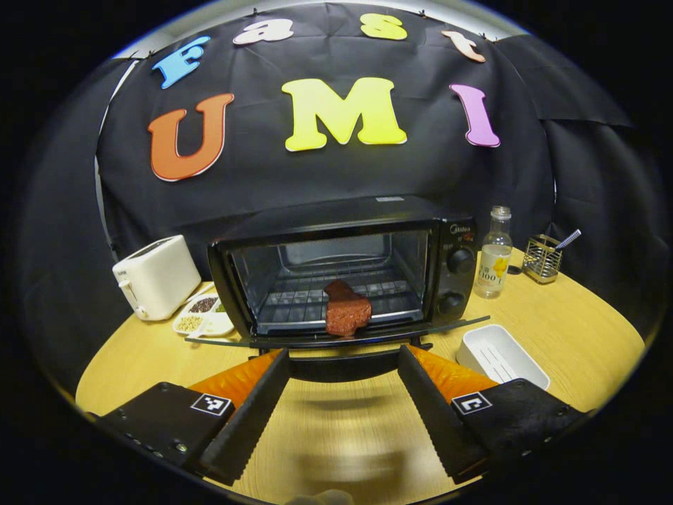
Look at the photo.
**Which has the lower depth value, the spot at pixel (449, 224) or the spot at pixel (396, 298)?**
the spot at pixel (449, 224)

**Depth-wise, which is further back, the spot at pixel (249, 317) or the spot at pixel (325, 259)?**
the spot at pixel (325, 259)

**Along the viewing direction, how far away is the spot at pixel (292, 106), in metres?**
~0.467 m

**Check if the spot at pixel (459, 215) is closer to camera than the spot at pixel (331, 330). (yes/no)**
yes

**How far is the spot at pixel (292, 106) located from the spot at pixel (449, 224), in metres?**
~0.533 m

